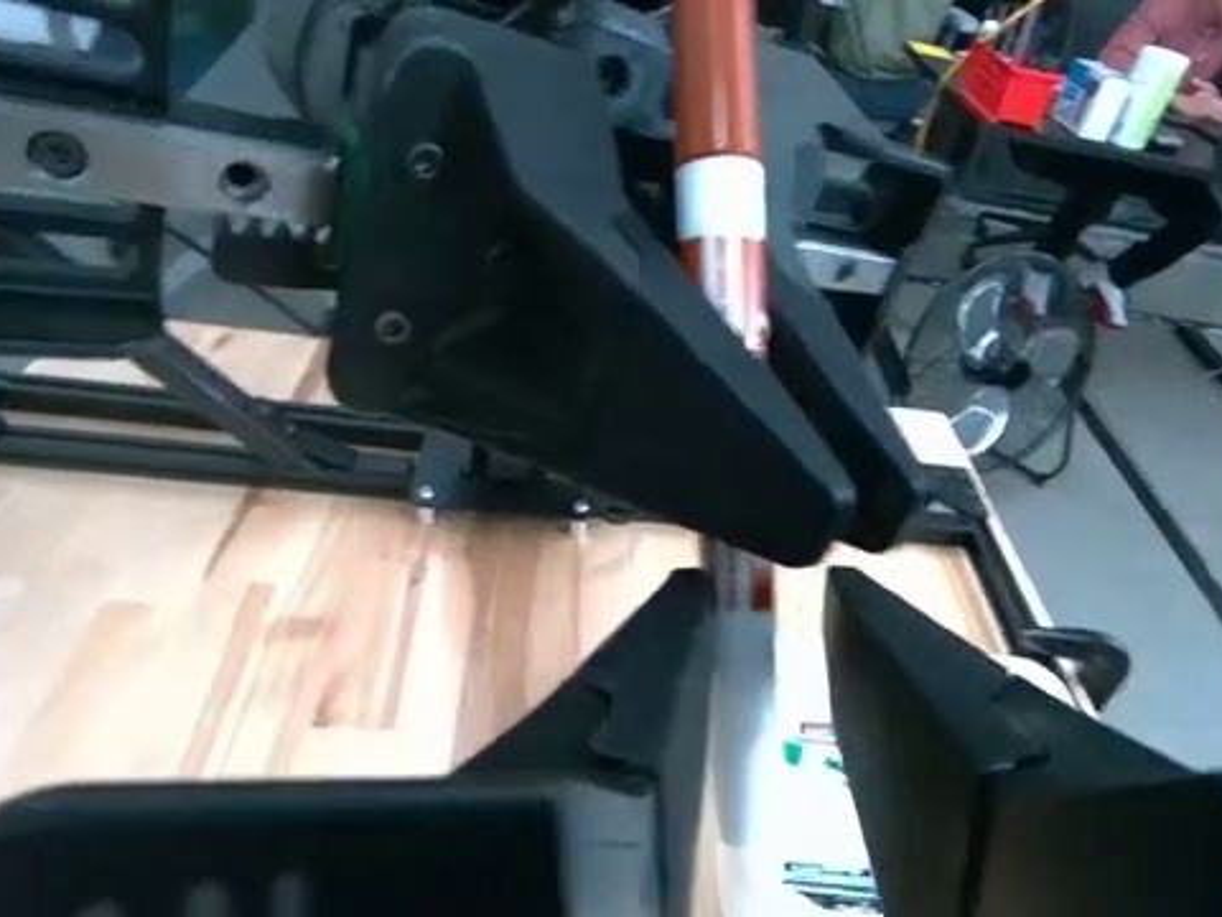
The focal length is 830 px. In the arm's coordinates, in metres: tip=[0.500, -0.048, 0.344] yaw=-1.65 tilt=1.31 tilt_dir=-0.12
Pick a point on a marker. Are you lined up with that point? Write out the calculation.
Marker: at (719, 105)
Where the gripper would land if it went straight down: (773, 600)
Offset right in the picture ≈ -0.017 m
Offset up in the picture ≈ 0.037 m
Picture right, in the arm's axes = (cos(yaw), sin(yaw)) = (cos(-1.65), sin(-1.65)) = (-0.079, -0.997)
Picture up, in the arm's axes = (-sin(yaw), cos(yaw)) = (0.997, -0.079)
Move = offset right * picture right + offset up * picture up = -0.017 * (-0.079, -0.997) + 0.037 * (0.997, -0.079) = (0.038, 0.014) m
Goal = tip + move = (0.500, -0.048) + (0.038, 0.014) = (0.538, -0.034) m
Distance to move = sqrt(0.038^2 + 0.014^2) = 0.040 m
Lined up (within 0.02 m)? 0.040 >= 0.02, so no
